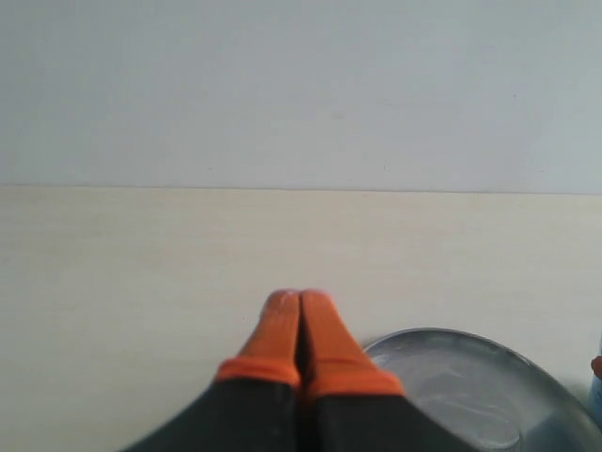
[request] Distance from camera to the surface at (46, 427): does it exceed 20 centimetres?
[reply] yep
